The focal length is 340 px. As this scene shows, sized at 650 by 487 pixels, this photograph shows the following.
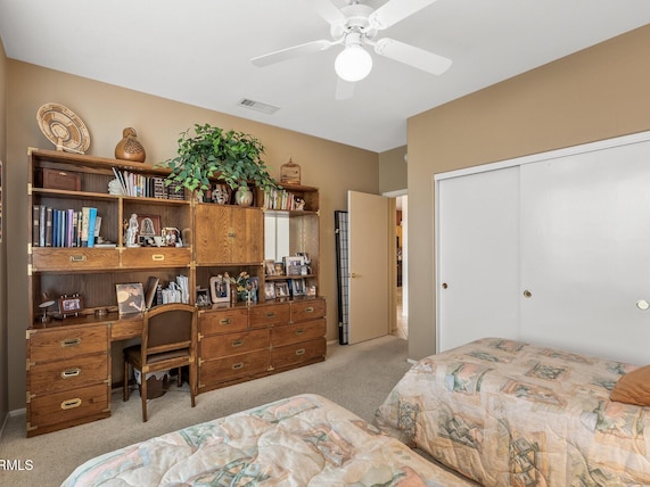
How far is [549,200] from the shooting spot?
9.15 ft

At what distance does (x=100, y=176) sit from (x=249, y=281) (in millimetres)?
1666

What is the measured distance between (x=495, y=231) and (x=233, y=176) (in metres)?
2.43

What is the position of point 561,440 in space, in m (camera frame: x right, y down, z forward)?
(1.02, 0.85, 1.49)

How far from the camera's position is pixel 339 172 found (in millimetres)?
4710

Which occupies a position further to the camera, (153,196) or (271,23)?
(153,196)

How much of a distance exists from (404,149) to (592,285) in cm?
291

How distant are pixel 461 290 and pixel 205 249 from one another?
2.49m

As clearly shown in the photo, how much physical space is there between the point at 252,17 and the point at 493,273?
2.82m

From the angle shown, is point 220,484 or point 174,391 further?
point 174,391

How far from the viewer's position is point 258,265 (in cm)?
360

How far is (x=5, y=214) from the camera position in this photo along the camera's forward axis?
2493mm

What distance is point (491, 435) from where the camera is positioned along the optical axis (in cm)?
170

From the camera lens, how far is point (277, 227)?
13.4 feet

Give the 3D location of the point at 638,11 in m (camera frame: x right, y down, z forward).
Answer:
(1.95, -1.44, 2.18)

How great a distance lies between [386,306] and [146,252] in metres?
3.38

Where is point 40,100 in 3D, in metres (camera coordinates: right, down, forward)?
(-2.28, -1.15, 2.67)

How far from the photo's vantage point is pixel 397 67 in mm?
2719

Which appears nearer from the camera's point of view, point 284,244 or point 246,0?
point 246,0

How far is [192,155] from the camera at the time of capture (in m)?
3.03

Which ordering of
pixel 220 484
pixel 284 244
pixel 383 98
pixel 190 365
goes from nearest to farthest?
1. pixel 220 484
2. pixel 190 365
3. pixel 383 98
4. pixel 284 244

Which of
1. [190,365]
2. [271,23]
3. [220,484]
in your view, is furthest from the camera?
[190,365]

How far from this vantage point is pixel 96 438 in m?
2.28
